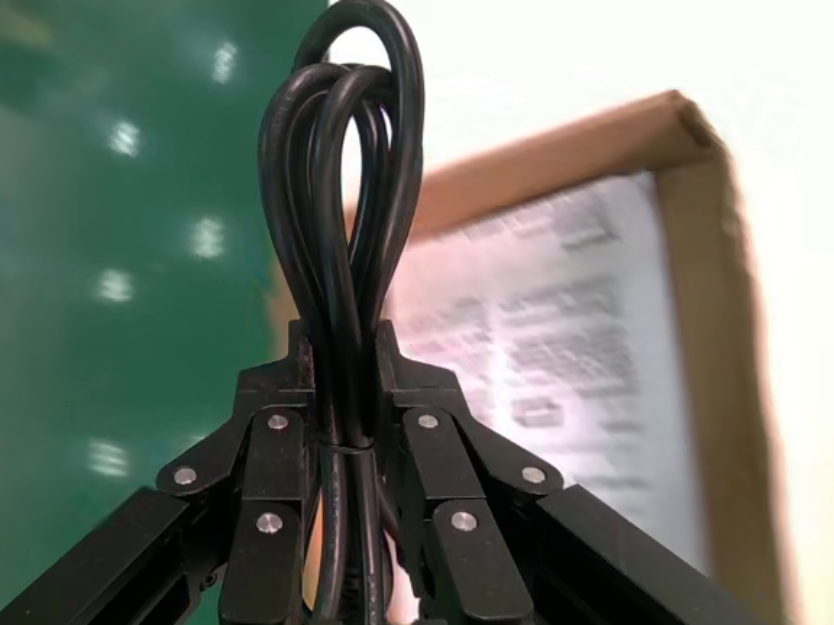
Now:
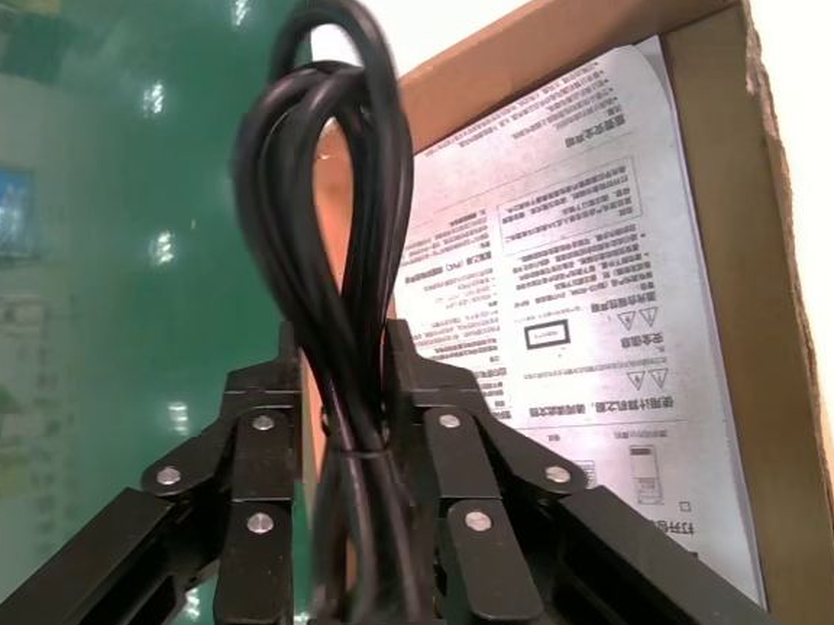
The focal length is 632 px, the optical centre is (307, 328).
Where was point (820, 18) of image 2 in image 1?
[780, 178]
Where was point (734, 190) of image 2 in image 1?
[708, 308]
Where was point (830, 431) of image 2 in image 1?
[780, 521]
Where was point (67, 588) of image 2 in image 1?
on the gripper
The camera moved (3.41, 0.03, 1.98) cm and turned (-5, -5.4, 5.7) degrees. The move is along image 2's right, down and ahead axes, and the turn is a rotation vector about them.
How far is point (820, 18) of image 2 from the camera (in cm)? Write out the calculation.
Match in image 1: (780, 178)
Lens distortion: small
With the camera's turn undone = (780, 178) rotated by (5, 5.4, -5.7) degrees = (874, 48)
Disparity in x = 874 - 820 = 54 px
Pixels from centre = 874 - 307 = 567 px
Depth = (focal length * move right - pixels from centre * move ahead) / disparity = (632 * 3.41 - 567 * 1.98) / 54 = (2155.12 - 1122.66) / 54 = 1032.46 / 54 = 19.1 cm
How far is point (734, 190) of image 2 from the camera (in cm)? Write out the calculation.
Match in image 1: (708, 308)
Lens distortion: small
With the camera's turn undone = (708, 308) rotated by (5, 5.4, -5.7) degrees = (794, 203)
Disparity in x = 794 - 734 = 60 px
Pixels from centre = 794 - 307 = 487 px
Depth = (focal length * move right - pixels from centre * move ahead) / disparity = (632 * 3.41 - 487 * 1.98) / 60 = (2155.12 - 964.26) / 60 = 1190.86 / 60 = 19.8 cm
